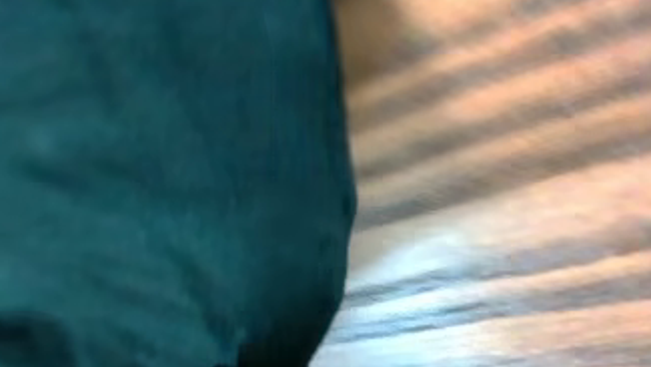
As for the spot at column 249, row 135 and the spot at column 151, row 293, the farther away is the spot at column 151, row 293.
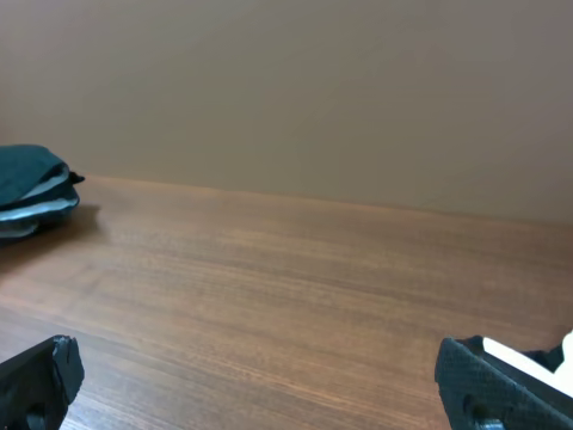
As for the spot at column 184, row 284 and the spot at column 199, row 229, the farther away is the spot at column 199, row 229.
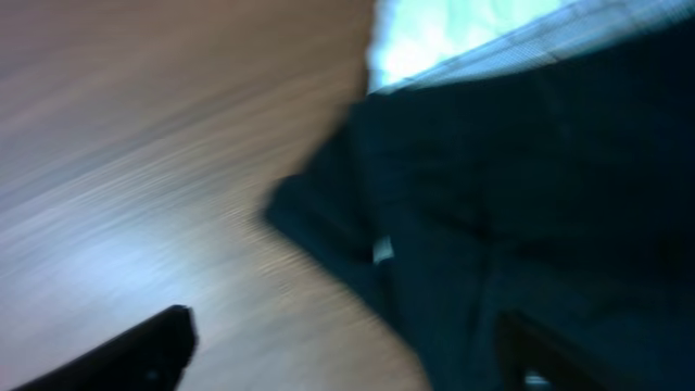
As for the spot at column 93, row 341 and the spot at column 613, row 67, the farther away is the spot at column 93, row 341.
